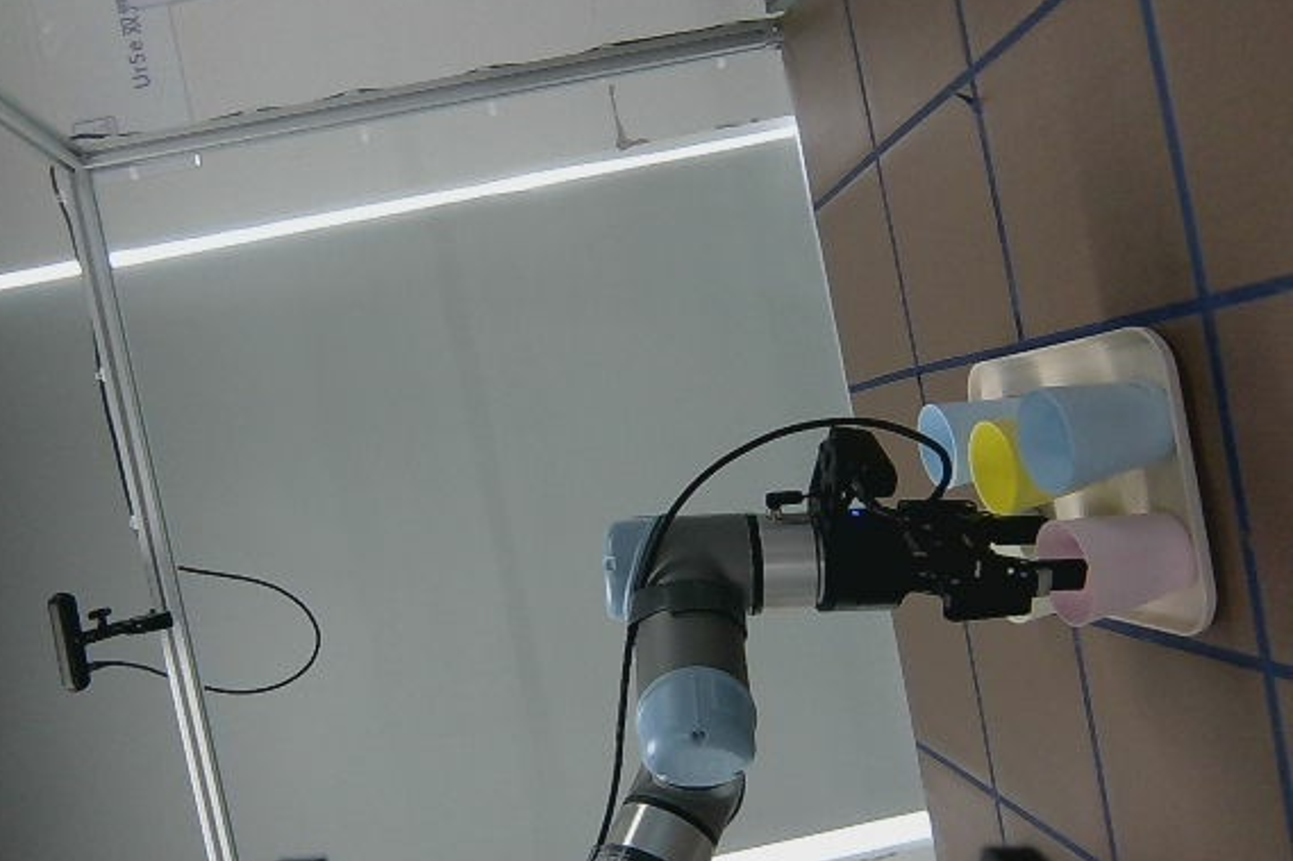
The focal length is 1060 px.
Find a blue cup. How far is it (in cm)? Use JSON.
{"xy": [1089, 435], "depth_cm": 70.3}
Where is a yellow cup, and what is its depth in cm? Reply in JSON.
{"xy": [1007, 487], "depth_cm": 83.7}
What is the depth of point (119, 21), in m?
2.441
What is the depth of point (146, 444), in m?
1.330
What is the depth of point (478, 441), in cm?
247.1
